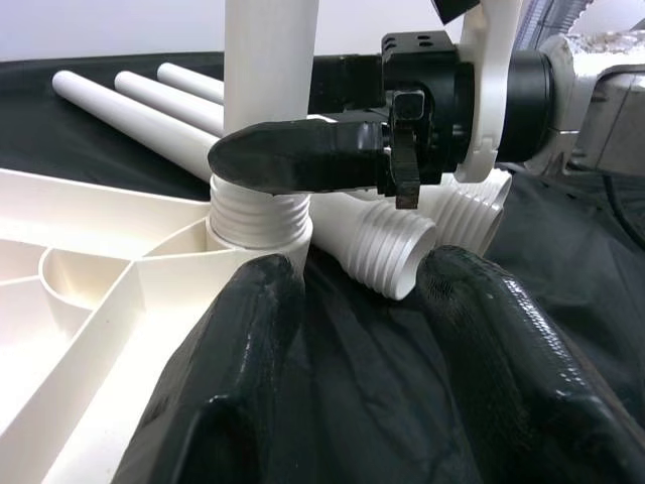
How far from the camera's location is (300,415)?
0.572ft

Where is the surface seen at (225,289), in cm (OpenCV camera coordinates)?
(-1.9, 0.9, 7.7)

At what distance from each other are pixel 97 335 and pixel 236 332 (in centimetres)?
12.5

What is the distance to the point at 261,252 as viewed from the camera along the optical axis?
0.659ft

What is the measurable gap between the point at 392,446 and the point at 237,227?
0.389ft

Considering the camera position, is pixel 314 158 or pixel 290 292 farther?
pixel 314 158

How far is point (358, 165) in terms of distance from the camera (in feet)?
0.50

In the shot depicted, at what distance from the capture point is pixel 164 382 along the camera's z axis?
6.1 cm

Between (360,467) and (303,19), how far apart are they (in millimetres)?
172

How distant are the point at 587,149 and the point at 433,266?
115 millimetres

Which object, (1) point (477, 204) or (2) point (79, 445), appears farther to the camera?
(1) point (477, 204)

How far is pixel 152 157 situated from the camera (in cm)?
35.4

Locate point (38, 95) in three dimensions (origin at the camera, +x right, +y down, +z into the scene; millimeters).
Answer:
(-314, -161, 448)

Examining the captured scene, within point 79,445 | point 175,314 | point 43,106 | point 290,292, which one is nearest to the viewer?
point 290,292

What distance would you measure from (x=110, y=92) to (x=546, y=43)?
0.38 metres

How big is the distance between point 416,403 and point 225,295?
14.6cm

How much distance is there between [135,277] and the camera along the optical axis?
7.15 inches

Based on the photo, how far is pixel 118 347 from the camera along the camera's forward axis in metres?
0.17

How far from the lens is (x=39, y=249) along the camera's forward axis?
0.647 feet

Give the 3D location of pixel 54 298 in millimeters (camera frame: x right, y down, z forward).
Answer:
(-118, 25, 179)

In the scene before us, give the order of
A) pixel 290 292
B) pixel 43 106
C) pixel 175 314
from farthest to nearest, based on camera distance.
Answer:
pixel 43 106, pixel 175 314, pixel 290 292

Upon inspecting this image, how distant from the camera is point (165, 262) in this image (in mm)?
185
